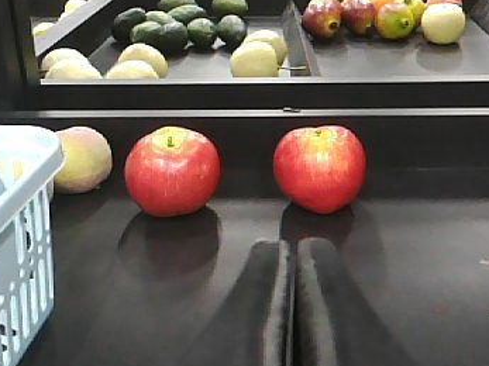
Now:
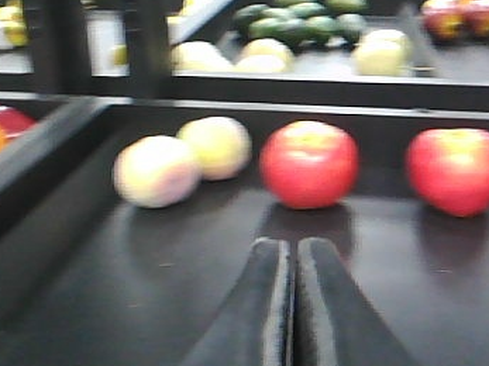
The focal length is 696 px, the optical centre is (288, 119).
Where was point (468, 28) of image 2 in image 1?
[346, 26]
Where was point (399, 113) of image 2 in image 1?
[268, 113]
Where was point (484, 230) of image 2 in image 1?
[347, 225]
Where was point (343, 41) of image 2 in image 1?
[221, 43]
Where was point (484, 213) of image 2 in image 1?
[347, 208]
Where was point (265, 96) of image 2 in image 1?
[135, 102]
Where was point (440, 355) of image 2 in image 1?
hidden
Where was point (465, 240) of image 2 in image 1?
[327, 236]
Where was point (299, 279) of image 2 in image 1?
on the gripper
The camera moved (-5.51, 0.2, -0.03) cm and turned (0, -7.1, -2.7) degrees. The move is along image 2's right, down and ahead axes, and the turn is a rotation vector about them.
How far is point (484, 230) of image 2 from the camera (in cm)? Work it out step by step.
Match in image 1: (347, 225)
Lens distortion: small
With the camera's turn undone = (347, 225) rotated by (0, 7.1, 2.7) degrees = (430, 232)
Disparity in x = 430 - 484 = -54 px
Pixels from centre = 430 - 288 = 142 px
Depth = (focal length * move right - pixels from centre * move ahead) / disparity = (696 * (-5.51) - 142 * (-0.03)) / (-54) = (-3834.96 - (-4.26)) / (-54) = -3830.7 / (-54) = 70.9 cm
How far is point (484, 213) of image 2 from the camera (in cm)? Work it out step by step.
Match in image 1: (347, 208)
Lens distortion: small
With the camera's turn undone = (347, 208) rotated by (0, 7.1, 2.7) degrees = (431, 214)
Disparity in x = 431 - 484 = -53 px
Pixels from centre = 431 - 288 = 143 px
Depth = (focal length * move right - pixels from centre * move ahead) / disparity = (696 * (-5.51) - 143 * (-0.03)) / (-53) = (-3834.96 - (-4.29)) / (-53) = -3830.67 / (-53) = 72.3 cm
